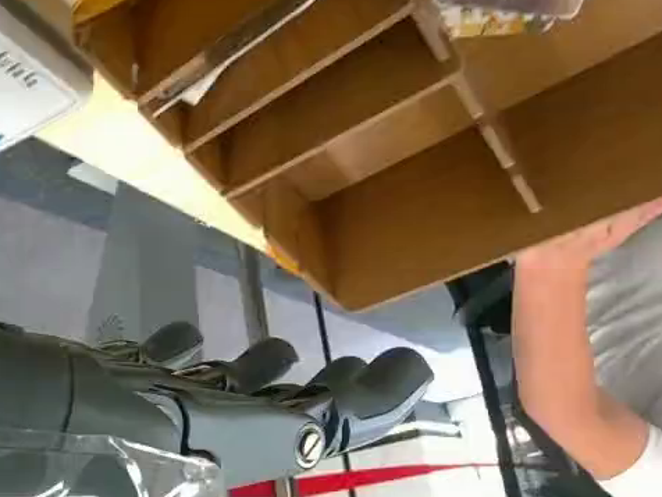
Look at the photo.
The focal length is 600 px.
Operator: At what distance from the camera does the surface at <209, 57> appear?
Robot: Close to 19.8 cm.
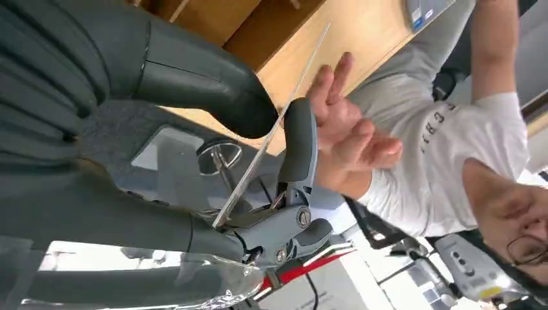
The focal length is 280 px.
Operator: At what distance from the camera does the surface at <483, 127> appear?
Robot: Close to 63.7 cm.
